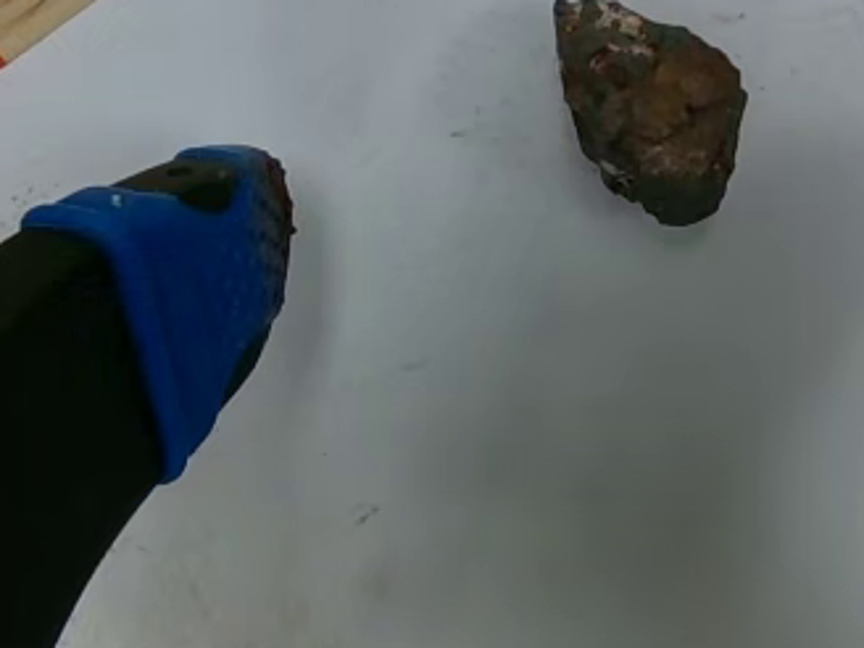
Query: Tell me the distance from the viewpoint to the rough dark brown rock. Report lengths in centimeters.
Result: 11cm.
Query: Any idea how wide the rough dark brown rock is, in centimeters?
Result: 2cm.
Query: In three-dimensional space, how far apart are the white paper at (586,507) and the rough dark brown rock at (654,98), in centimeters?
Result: 7cm.
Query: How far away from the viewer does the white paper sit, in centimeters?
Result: 15cm.
